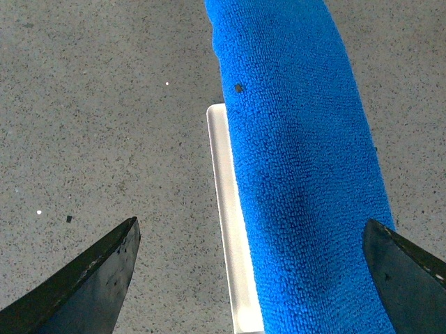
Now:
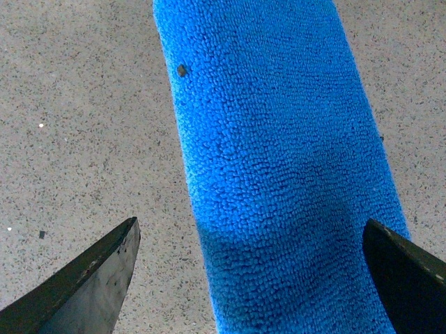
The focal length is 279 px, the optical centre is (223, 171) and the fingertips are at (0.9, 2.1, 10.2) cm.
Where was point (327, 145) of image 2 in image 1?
[337, 150]
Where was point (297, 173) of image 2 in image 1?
[317, 168]
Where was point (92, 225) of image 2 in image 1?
[116, 212]
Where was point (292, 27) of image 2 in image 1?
[314, 61]
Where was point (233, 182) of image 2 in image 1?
[275, 169]
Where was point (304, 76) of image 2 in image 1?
[322, 98]
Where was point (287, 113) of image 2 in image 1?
[311, 124]
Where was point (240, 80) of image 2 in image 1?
[281, 98]
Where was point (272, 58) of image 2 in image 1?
[301, 83]
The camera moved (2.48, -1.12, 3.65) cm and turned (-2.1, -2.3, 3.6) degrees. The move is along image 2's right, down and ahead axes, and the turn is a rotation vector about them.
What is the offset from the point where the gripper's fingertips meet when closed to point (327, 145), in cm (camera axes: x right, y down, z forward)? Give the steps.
In image 1: (337, 150)
Lens distortion: small
With the camera's turn undone = (337, 150) rotated by (2.1, 2.3, -3.6) degrees = (349, 132)
Shift in x = 349 - 327 = 22 px
Pixels from centre = 349 - 223 = 126 px
Depth = (focal length · move right - pixels from centre · move ahead) / shift = (279 · 2.48 - 126 · 3.65) / 22 = (691.92 - 459.9) / 22 = 232.02 / 22 = 10.5 cm
Right of the camera = (x - centre x) · depth / focal length = (327 - 223) · 10.5 / 279 = 3.9 cm
Down from the camera = (y - centre y) · depth / focal length = (145 - 171) · 10.5 / 279 = -1.0 cm
Offset = (right, down, depth) - fingertips = (3.9, -1.0, 10.5) - (0.9, 2.1, 10.2) = (3.0, -3.1, 0.3) cm
If I closed now, would that point be between the fingertips? no
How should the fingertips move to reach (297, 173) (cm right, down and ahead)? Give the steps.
In image 1: (317, 168)
Lens distortion: small
With the camera's turn undone = (317, 168) rotated by (2.1, 2.3, -3.6) degrees = (329, 151)
Shift in x = 329 - 297 = 32 px
Pixels from centre = 329 - 223 = 106 px
Depth = (focal length · move right - pixels from centre · move ahead) / shift = (279 · 2.48 - 106 · 3.65) / 32 = (691.92 - 386.9) / 32 = 305.02 / 32 = 9.5 cm
Right of the camera = (x - centre x) · depth / focal length = (297 - 223) · 9.5 / 279 = 2.5 cm
Down from the camera = (y - centre y) · depth / focal length = (173 - 171) · 9.5 / 279 = 0.1 cm
Offset = (right, down, depth) - fingertips = (2.5, 0.1, 9.5) - (0.9, 2.1, 10.2) = (1.6, -2.0, -0.7) cm
If I closed now, would that point be between the fingertips? no
